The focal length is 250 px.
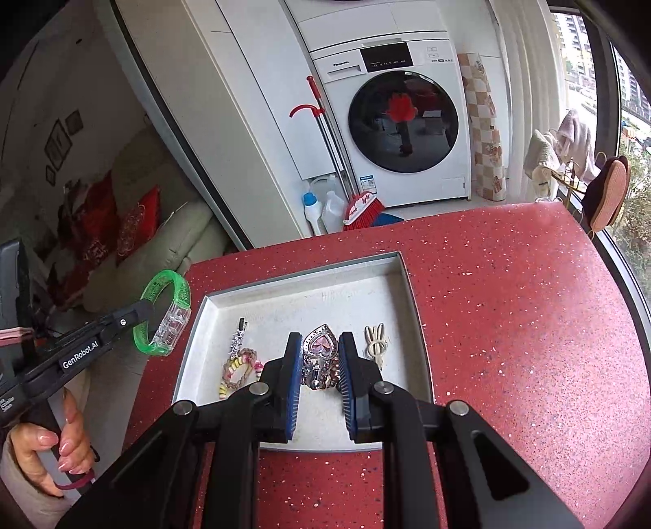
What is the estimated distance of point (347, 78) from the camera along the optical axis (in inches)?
30.53

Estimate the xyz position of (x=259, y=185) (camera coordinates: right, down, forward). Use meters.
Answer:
(-0.234, -0.366, 0.928)

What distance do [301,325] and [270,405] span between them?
237mm

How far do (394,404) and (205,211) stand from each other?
3.802ft

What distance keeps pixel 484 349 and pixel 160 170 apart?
159.8 cm

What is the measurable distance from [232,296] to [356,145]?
3.118ft

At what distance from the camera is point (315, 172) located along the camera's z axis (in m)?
1.194

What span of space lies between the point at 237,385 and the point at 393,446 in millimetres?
261

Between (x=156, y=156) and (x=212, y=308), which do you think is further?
(x=156, y=156)

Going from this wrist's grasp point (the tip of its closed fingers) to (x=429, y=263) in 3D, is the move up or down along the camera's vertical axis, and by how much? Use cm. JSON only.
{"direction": "up", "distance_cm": 5.5}

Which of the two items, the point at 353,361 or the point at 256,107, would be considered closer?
the point at 353,361

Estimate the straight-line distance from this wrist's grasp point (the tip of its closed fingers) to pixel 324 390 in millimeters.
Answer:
135

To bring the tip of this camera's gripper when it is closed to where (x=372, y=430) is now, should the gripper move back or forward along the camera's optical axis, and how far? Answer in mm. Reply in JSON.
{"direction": "back", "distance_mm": 69}

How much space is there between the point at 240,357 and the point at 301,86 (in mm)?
1077

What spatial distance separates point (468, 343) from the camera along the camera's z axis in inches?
8.62

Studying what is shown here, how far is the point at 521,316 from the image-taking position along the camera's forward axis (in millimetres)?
208

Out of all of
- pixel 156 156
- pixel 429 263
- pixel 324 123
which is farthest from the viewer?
pixel 156 156

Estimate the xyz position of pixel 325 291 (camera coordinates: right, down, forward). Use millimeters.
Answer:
(9, 18, 331)

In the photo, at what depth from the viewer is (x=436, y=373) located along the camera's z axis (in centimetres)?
21.3

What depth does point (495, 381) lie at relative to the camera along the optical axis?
0.182m

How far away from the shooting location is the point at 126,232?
43.30 inches

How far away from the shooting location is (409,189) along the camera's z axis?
3.754 feet

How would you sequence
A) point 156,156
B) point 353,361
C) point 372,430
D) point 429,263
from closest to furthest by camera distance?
point 372,430 → point 353,361 → point 429,263 → point 156,156

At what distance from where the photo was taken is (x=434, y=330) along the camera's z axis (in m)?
0.244

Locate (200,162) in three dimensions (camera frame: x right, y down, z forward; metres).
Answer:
(-0.478, -0.465, 0.854)

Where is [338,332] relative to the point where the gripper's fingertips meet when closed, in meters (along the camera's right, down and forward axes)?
(0.021, 0.026, 0.152)

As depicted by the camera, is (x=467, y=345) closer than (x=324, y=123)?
Yes
